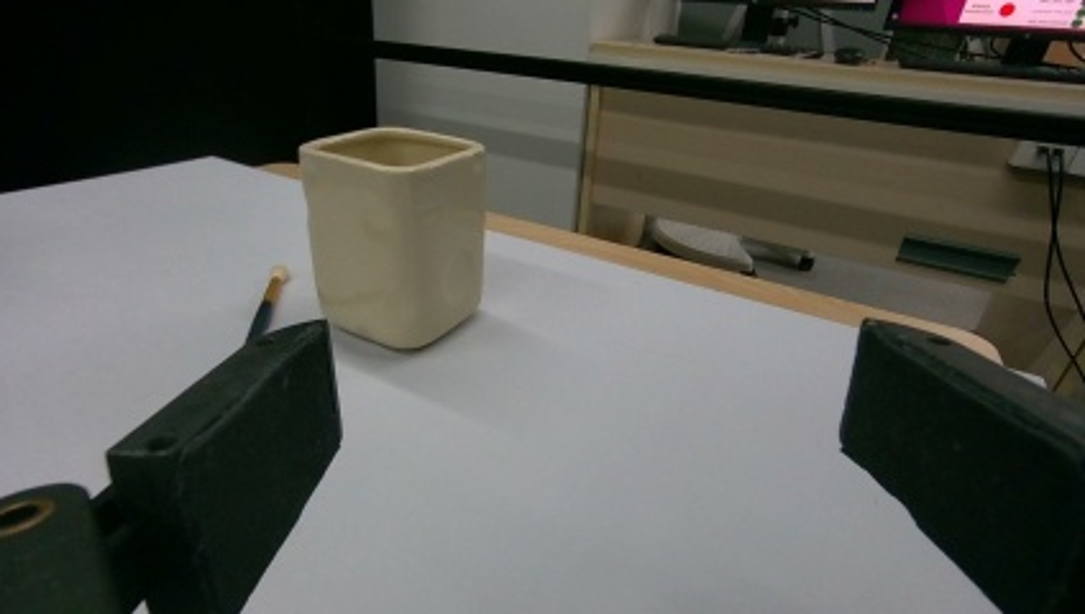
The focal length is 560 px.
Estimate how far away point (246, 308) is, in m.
0.350
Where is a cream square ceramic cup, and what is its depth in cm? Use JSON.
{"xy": [392, 180], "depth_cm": 26.3}
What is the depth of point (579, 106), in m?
1.468
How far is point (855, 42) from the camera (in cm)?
166.4
